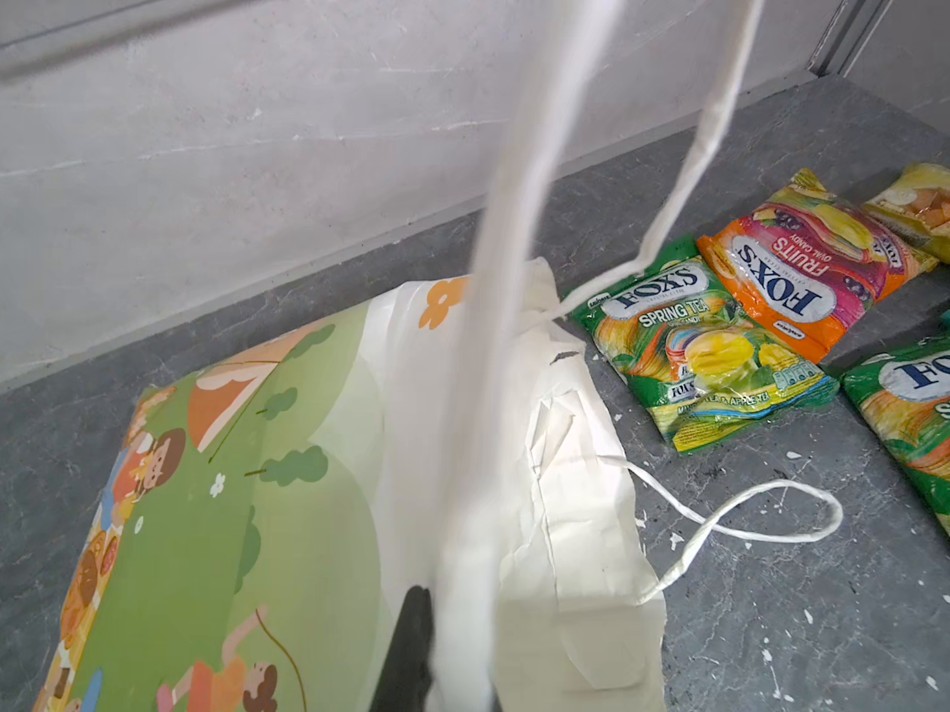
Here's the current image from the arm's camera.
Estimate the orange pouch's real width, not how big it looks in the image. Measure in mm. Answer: 125 millimeters.
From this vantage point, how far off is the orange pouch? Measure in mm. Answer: 368 millimeters.
